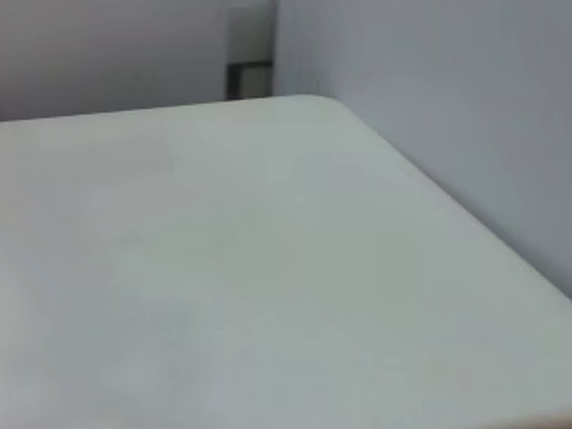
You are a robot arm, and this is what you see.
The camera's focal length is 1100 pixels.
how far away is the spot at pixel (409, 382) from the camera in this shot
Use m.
roughly 0.494 m
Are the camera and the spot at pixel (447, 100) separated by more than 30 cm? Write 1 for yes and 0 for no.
1
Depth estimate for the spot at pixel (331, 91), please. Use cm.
roughly 81.5 cm
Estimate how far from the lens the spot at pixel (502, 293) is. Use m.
roughly 0.570 m
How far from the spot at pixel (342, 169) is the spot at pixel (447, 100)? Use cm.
roughly 7.5 cm
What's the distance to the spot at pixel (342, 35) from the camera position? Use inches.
roughly 31.2 in
